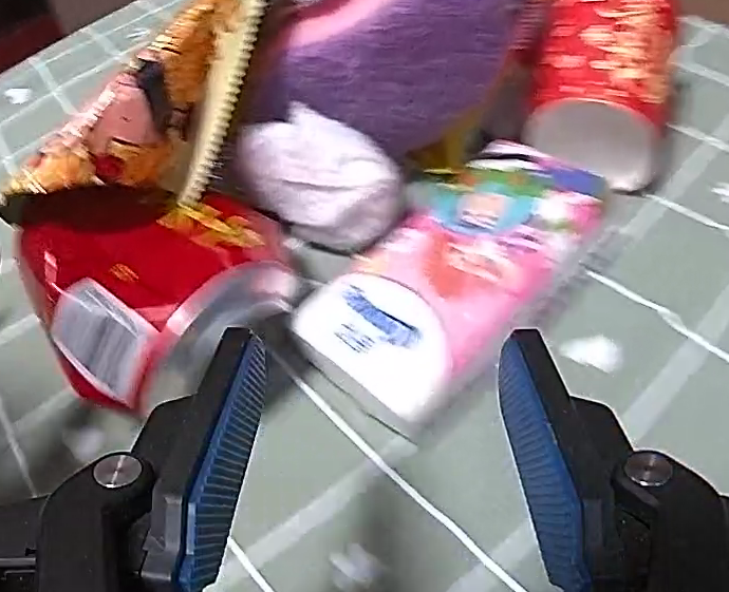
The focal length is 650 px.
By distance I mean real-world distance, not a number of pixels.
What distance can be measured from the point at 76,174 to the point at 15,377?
9.5 cm

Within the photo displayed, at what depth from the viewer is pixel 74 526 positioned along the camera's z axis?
2.85 inches

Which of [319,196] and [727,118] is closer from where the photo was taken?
[319,196]

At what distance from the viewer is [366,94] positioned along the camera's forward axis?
0.217 metres

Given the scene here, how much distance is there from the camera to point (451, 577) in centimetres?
16.1

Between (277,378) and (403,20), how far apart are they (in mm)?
123

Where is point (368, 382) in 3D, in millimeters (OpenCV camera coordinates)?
(1, 25, 183)

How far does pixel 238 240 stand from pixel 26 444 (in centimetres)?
10.9

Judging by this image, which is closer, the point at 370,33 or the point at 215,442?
the point at 215,442

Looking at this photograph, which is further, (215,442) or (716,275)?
(716,275)

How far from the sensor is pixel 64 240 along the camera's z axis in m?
0.195

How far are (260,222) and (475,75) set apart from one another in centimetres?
9.0

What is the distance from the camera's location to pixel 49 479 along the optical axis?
197mm

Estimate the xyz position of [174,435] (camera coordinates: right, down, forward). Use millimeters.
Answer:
(-28, 21, 93)

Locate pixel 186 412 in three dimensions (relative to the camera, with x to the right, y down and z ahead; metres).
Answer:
(-0.027, 0.019, 0.098)

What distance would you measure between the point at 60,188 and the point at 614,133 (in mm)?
187

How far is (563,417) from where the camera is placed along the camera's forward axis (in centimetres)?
9.4

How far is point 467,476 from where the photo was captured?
0.179 meters

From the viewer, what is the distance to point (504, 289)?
0.624 ft

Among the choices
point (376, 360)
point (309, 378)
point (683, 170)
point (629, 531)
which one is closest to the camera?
point (629, 531)

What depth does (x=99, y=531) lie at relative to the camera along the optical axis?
72 millimetres

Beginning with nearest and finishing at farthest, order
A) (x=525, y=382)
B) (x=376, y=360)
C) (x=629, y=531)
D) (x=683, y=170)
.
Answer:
(x=629, y=531) < (x=525, y=382) < (x=376, y=360) < (x=683, y=170)

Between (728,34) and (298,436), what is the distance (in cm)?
30.5
